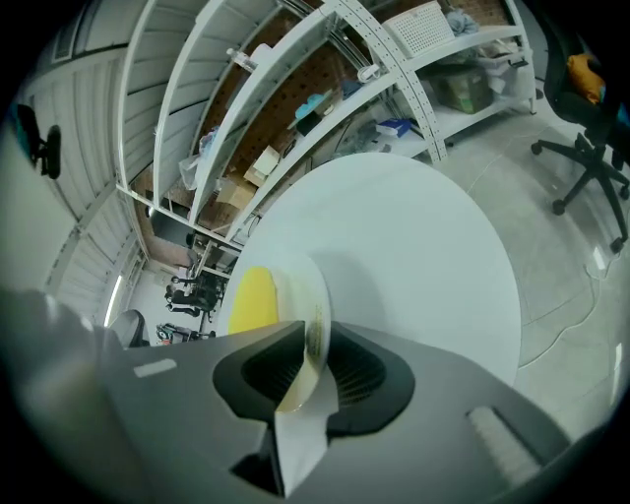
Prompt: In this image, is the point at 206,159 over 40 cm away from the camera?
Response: Yes

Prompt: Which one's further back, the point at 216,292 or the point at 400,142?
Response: point at 216,292

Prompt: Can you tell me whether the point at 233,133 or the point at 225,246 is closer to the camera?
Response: point at 233,133

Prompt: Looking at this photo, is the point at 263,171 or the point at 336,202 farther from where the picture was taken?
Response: point at 263,171

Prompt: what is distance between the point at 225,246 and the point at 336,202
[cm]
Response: 262.2

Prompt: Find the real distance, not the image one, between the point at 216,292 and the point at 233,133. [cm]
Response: 247.7

